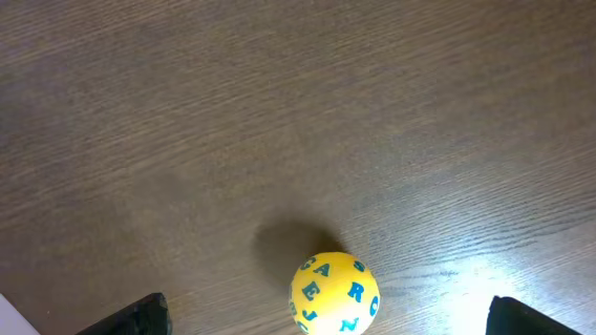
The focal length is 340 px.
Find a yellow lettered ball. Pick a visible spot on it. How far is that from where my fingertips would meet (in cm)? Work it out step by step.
Where the fingertips would meet: pixel (332, 312), depth ≈ 9.5 cm
Yellow lettered ball: pixel (334, 294), depth ≈ 22.7 cm
Forward = object depth − fingertip depth = 22.7 − 9.5 = 13.2 cm
Right of the fingertips ≈ 0.1 cm
Down from the fingertips ≈ 3.6 cm
Straight-line distance = √(forward² + right² + down²) = √(13.2² + 0.1² + 3.6²) = 13.7 cm
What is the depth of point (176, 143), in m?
0.26
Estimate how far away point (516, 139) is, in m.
0.29
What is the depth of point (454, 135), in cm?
28.1
